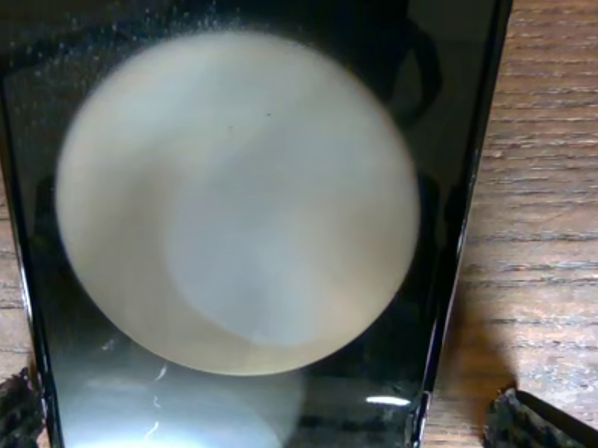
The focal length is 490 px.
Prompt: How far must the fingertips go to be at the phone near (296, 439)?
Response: roughly 1.0 cm

